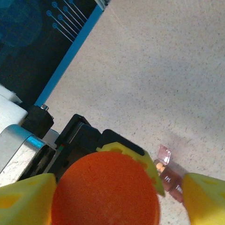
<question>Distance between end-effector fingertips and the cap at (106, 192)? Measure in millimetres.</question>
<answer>Roughly 11 mm.</answer>
